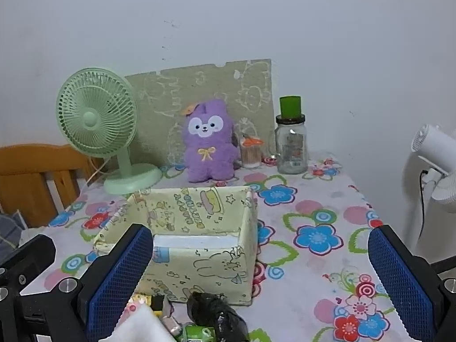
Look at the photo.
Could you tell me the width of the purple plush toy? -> 4.7 in
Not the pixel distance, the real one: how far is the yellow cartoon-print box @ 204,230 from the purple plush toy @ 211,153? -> 10.3 in
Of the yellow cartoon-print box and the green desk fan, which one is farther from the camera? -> the green desk fan
